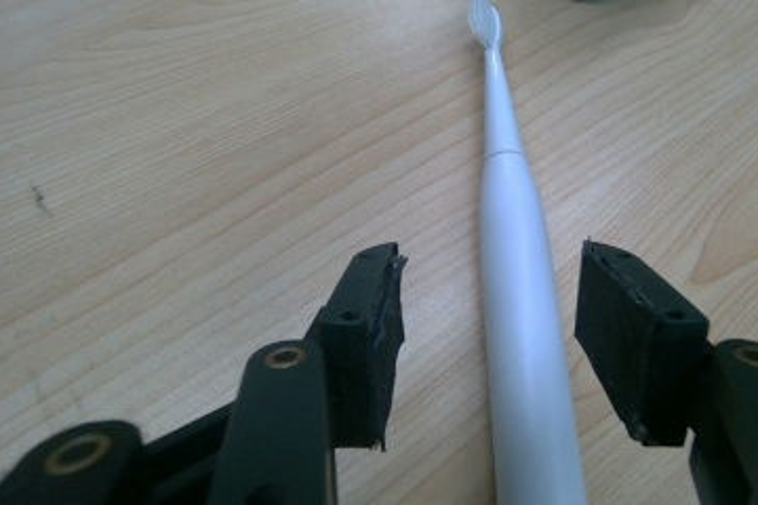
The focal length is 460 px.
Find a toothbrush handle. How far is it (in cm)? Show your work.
Pixel: (523, 316)
Opposite edges: (487, 331), (561, 325)
Size in the image = sqrt((561 - 487)^2 + (331 - 325)^2) = 74 px
Physical size: about 2.3 cm
Depth = focal length * physical size / size in the image = 460 * 2.3 / 74 = 14.3 cm
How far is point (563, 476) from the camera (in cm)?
12.7
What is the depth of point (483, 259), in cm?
15.7
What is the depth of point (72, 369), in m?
0.148
